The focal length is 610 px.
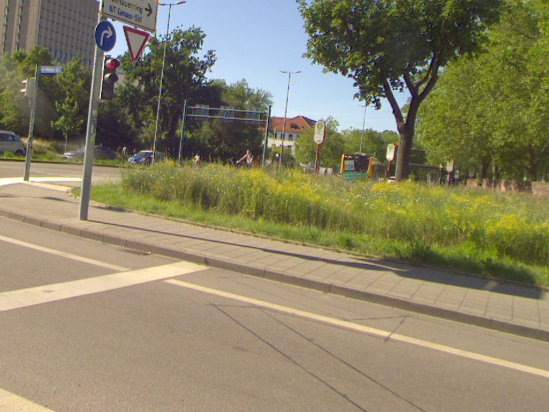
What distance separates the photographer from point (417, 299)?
895 centimetres

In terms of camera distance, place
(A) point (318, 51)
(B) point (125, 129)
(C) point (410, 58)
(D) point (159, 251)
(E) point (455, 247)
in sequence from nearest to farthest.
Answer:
1. (D) point (159, 251)
2. (E) point (455, 247)
3. (C) point (410, 58)
4. (A) point (318, 51)
5. (B) point (125, 129)

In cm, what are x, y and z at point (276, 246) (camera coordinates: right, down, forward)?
(-1, 73, 1191)

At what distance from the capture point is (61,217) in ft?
38.6

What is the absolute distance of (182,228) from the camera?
12.5 metres

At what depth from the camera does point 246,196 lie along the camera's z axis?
14589mm

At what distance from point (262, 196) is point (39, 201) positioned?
529 centimetres

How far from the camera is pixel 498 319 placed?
8.54 meters

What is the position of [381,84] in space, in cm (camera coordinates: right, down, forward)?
(423, -479, 2611)

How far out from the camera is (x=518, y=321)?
28.1 feet

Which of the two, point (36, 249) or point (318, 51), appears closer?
point (36, 249)

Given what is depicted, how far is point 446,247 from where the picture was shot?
517 inches

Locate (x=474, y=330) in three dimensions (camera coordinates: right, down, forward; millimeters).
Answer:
(2337, 1426, 8134)

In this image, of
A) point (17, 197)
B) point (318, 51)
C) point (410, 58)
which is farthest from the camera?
point (318, 51)

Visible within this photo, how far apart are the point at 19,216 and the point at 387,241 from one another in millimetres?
7434

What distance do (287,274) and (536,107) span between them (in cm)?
3453

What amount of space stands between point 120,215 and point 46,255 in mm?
4893

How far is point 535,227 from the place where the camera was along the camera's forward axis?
13.1 metres

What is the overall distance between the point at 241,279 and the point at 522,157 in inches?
2362

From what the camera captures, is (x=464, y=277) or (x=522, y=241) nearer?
(x=464, y=277)

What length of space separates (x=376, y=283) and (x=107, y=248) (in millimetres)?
4200

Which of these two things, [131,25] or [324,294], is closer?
[324,294]

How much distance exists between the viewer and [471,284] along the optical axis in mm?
10666
